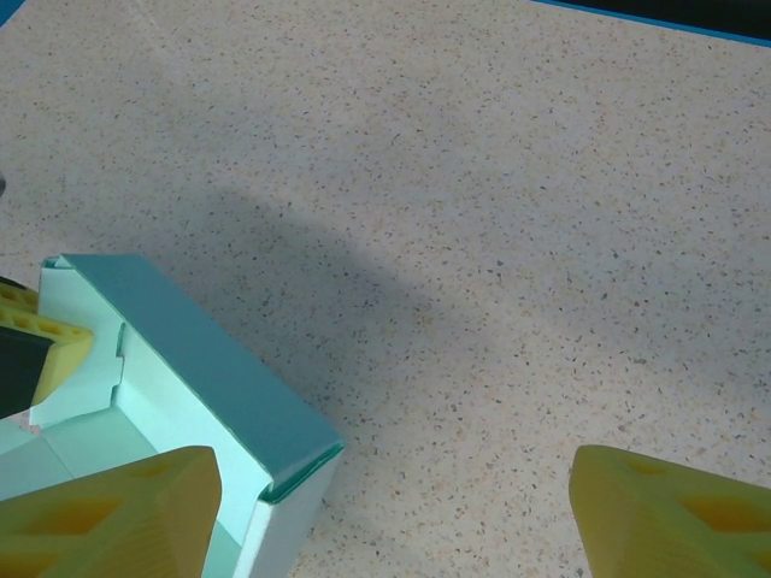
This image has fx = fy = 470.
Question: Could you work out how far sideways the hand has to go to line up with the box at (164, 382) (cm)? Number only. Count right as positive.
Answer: -11.9

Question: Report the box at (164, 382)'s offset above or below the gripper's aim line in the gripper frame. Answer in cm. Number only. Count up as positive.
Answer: -7.9

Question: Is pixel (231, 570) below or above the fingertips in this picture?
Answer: below

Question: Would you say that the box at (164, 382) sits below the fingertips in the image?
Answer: no

